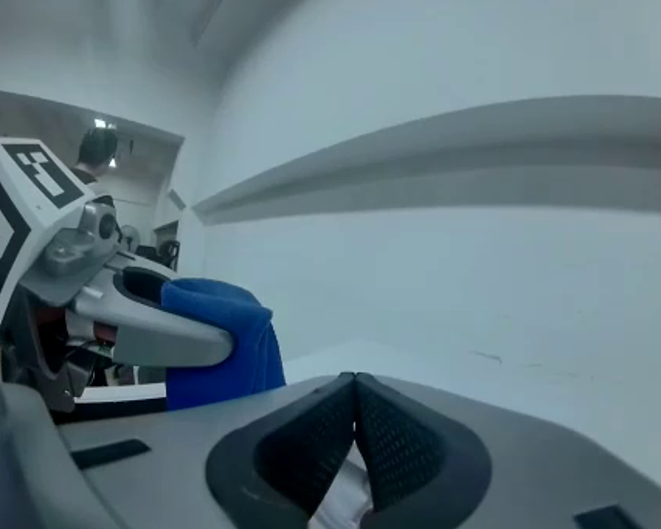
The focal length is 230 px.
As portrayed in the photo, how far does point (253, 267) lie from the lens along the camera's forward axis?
121.8 cm

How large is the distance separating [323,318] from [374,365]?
9.97 inches

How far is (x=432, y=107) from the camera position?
399 mm

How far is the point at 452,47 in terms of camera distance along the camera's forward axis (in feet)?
1.201

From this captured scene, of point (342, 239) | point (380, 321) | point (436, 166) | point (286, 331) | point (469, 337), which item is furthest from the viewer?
point (286, 331)

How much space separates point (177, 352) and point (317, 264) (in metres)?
0.729

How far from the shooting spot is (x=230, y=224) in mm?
1526

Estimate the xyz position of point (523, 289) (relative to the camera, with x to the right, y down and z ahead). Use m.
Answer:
(0.396, 0.055, 0.390)

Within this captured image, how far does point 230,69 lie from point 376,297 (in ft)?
9.103

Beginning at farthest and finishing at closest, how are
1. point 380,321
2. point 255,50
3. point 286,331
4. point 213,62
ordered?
point 213,62, point 255,50, point 286,331, point 380,321

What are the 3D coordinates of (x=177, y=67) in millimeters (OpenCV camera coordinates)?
(-1595, -1956, 1724)

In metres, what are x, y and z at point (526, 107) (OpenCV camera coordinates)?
(0.348, -0.284, 0.286)

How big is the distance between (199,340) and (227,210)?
166.7 centimetres

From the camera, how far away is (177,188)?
189.6 centimetres

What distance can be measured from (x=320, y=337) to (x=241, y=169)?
89.2cm

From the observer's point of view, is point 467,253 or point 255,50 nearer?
point 467,253

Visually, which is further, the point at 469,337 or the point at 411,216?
the point at 411,216

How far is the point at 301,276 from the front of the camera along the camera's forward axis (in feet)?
3.000

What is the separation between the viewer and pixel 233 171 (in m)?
1.192

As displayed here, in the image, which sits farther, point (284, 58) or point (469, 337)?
point (284, 58)

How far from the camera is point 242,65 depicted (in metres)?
1.597

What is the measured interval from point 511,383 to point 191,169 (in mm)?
2586

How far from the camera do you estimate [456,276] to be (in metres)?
0.497
